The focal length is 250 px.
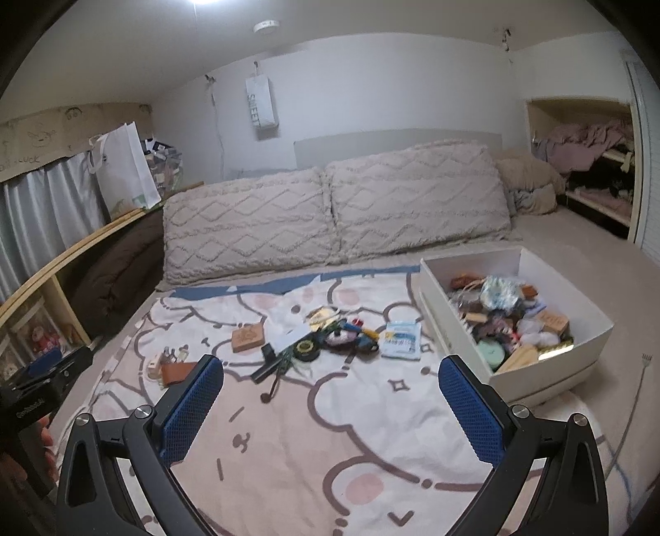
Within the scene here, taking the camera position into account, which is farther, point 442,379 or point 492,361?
point 492,361

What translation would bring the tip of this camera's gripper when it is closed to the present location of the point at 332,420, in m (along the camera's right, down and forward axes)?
(-0.001, 0.158, 0.200)

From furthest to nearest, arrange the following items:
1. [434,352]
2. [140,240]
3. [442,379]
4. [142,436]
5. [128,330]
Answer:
[140,240] > [128,330] > [434,352] > [442,379] > [142,436]

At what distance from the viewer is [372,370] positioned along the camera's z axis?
1.309 feet

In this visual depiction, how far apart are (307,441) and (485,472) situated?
0.242 m

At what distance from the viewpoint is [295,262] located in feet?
2.639

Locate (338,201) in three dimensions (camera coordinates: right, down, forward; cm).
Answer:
(2.2, -29.1, 86.8)

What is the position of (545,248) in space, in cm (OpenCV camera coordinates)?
(72.7, -12.5, 64.1)

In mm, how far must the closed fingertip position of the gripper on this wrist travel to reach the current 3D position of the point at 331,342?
319

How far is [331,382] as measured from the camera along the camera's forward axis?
1.285 ft

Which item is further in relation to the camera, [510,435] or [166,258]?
[166,258]

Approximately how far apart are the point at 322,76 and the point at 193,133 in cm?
77.1

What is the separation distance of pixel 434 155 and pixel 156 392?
108.4cm

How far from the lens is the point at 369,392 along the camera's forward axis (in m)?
0.360

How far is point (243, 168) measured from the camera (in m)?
1.216

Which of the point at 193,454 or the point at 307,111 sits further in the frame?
the point at 307,111

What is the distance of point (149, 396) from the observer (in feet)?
1.236

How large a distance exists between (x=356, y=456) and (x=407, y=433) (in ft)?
0.248

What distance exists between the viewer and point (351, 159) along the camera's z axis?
0.876 meters

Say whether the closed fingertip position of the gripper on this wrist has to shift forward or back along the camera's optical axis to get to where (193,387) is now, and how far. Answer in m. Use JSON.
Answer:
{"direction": "back", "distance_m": 0.050}

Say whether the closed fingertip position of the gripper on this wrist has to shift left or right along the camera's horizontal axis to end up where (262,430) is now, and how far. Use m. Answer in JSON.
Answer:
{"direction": "left", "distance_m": 0.106}

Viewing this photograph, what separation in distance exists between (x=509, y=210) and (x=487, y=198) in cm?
23.1

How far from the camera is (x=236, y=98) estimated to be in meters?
1.007

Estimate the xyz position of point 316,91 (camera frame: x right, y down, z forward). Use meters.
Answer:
(-0.080, -0.960, 1.003)

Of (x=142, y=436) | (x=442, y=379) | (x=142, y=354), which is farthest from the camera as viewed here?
(x=142, y=354)

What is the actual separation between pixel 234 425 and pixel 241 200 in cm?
73.7

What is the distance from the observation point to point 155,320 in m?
0.587
